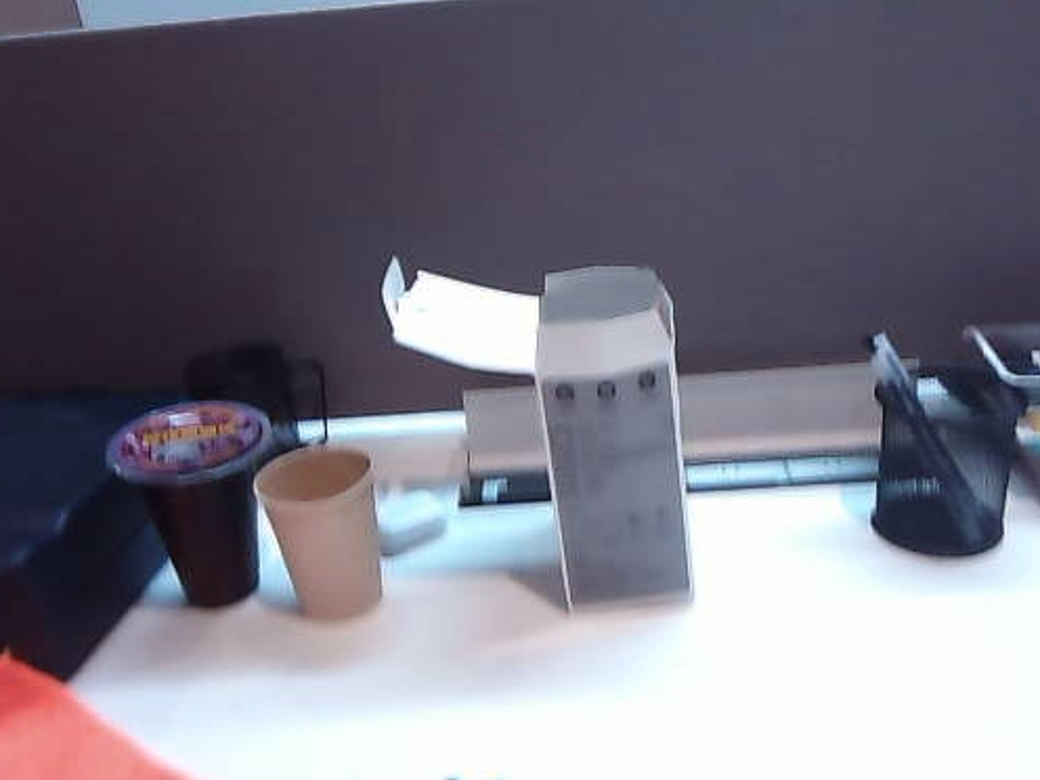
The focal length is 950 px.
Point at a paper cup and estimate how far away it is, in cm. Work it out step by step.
Location: (311, 502)
Edge pixels: (310, 447), (326, 620)
Apparent span = √((326 - 310)² + (620 - 447)²) = 174 px
Real span ≈ 11.2 cm
Distance = focal length · real span / apparent span = 950 · 11.2 / 174 = 61.1 cm
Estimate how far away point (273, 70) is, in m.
0.706
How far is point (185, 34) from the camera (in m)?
0.697
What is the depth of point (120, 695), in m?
0.569
